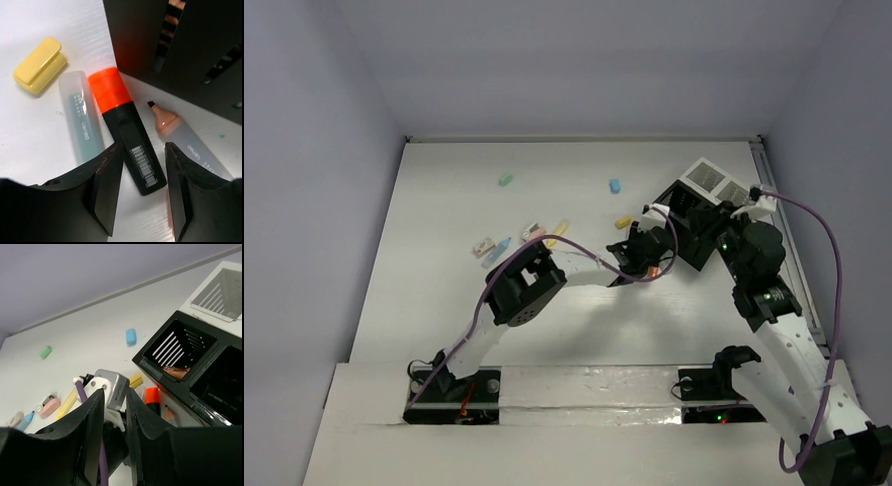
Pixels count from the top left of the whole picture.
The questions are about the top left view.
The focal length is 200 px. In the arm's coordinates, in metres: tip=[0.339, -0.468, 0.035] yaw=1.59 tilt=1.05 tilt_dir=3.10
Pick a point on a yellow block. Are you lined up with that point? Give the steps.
Yellow block: pixel (40, 64)
Where the gripper would land, going straight down: (143, 145)
Offset right in the image: about -0.080 m
Offset up in the image: about 0.062 m
Image right, in the arm's axes = (cos(yaw), sin(yaw)) = (cos(1.59), sin(1.59)) = (-0.019, 1.000)
Image up, in the arm's axes = (-sin(yaw), cos(yaw)) = (-1.000, -0.019)
Move = offset right * image right + offset up * image up = -0.080 * (-0.019, 1.000) + 0.062 * (-1.000, -0.019) = (-0.060, -0.081) m
New position = tip + move = (0.339, -0.468) + (-0.060, -0.081) = (0.279, -0.549) m
Length of the move = sqrt((-0.060)^2 + (-0.081)^2) = 0.101 m
Lined up (within 0.02 m)? 0.101 >= 0.02, so no
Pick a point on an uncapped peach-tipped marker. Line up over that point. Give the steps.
Uncapped peach-tipped marker: pixel (182, 137)
Where the gripper would land, going straight down: (143, 145)
Offset right in the image: about 0.032 m
Offset up in the image: about 0.006 m
Image right, in the arm's axes = (cos(yaw), sin(yaw)) = (cos(1.59), sin(1.59)) = (-0.019, 1.000)
Image up, in the arm's axes = (-sin(yaw), cos(yaw)) = (-1.000, -0.019)
Move = offset right * image right + offset up * image up = 0.032 * (-0.019, 1.000) + 0.006 * (-1.000, -0.019) = (-0.007, 0.032) m
New position = tip + move = (0.339, -0.468) + (-0.007, 0.032) = (0.332, -0.436) m
Length of the move = sqrt((-0.007)^2 + 0.032^2) = 0.033 m
Lined up before moving (within 0.02 m)? 0.033 >= 0.02, so no
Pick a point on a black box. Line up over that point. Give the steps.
Black box: pixel (230, 55)
Where the gripper would land, going straight down: (143, 145)
Offset right in the image: about 0.035 m
Offset up in the image: about 0.036 m
Image right, in the arm's axes = (cos(yaw), sin(yaw)) = (cos(1.59), sin(1.59)) = (-0.019, 1.000)
Image up, in the arm's axes = (-sin(yaw), cos(yaw)) = (-1.000, -0.019)
Move = offset right * image right + offset up * image up = 0.035 * (-0.019, 1.000) + 0.036 * (-1.000, -0.019) = (-0.037, 0.034) m
New position = tip + move = (0.339, -0.468) + (-0.037, 0.034) = (0.302, -0.434) m
Length of the move = sqrt((-0.037)^2 + 0.034^2) = 0.050 m
Lined up before moving (within 0.02 m)? 0.050 >= 0.02, so no
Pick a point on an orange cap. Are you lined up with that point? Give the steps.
Orange cap: pixel (110, 89)
Where the gripper would land, going straight down: (143, 145)
Offset right in the image: about -0.026 m
Offset up in the image: about 0.044 m
Image right, in the arm's axes = (cos(yaw), sin(yaw)) = (cos(1.59), sin(1.59)) = (-0.019, 1.000)
Image up, in the arm's axes = (-sin(yaw), cos(yaw)) = (-1.000, -0.019)
Move = offset right * image right + offset up * image up = -0.026 * (-0.019, 1.000) + 0.044 * (-1.000, -0.019) = (-0.044, -0.027) m
New position = tip + move = (0.339, -0.468) + (-0.044, -0.027) = (0.295, -0.495) m
Length of the move = sqrt((-0.044)^2 + (-0.027)^2) = 0.052 m
Lined up (within 0.02 m)? 0.052 >= 0.02, so no
